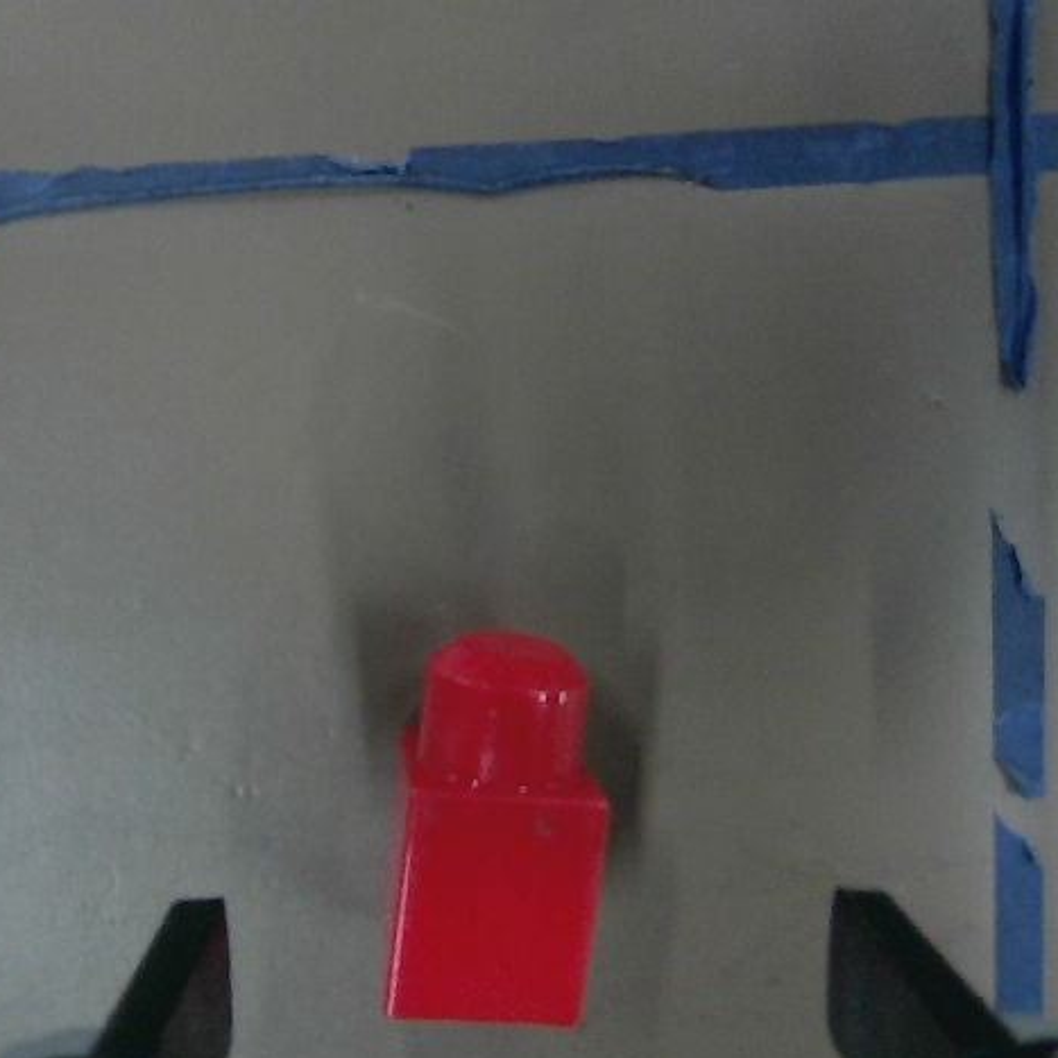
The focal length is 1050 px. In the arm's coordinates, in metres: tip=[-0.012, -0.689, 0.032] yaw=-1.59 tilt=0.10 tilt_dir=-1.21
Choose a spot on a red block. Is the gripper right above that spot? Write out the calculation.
Red block: at (504, 843)
Where the gripper would land: (524, 924)
Offset right in the picture ~ -0.003 m
Offset up in the picture ~ 0.013 m
Picture right, in the arm's axes = (cos(yaw), sin(yaw)) = (cos(-1.59), sin(-1.59)) = (-0.019, -1.000)
Picture up, in the arm's axes = (-sin(yaw), cos(yaw)) = (1.000, -0.019)
Move = offset right * picture right + offset up * picture up = -0.003 * (-0.019, -1.000) + 0.013 * (1.000, -0.019) = (0.013, 0.003) m
Target = tip + move = (-0.012, -0.689) + (0.013, 0.003) = (0.001, -0.686) m
Distance to move = sqrt(0.013**2 + 0.003**2) = 0.013 m
Lined up (within 0.02 m)? 0.013 < 0.02, so yes
